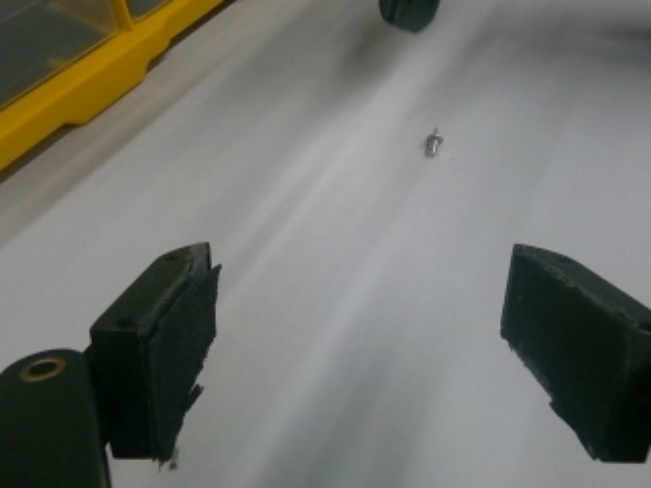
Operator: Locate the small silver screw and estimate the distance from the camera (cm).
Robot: column 434, row 143, 25 centimetres
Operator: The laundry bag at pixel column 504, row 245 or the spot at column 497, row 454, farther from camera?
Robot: Not visible.
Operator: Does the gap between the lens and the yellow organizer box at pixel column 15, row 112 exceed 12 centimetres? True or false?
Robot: True.
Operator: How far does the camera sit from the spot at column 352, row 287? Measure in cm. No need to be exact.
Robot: Approx. 21 centimetres.
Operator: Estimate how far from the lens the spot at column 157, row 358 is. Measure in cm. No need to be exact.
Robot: Approx. 7 centimetres.
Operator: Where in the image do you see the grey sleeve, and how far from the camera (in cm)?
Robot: No grey sleeve visible.
